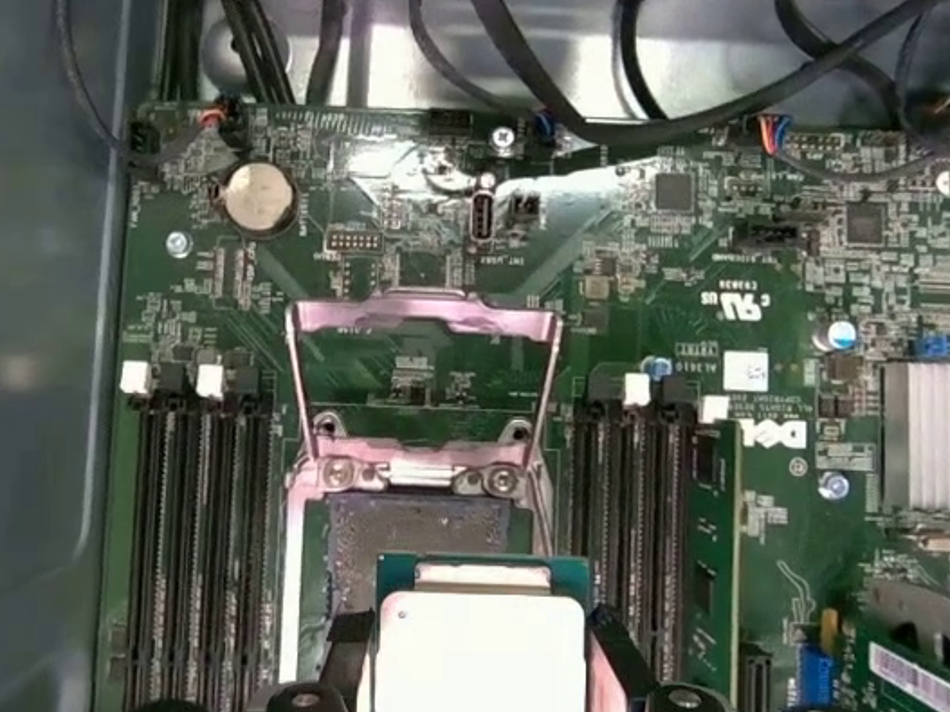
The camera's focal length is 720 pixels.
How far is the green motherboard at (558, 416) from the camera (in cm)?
21.1
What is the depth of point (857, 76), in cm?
21.5
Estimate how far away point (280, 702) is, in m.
0.10
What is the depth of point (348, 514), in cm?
20.2
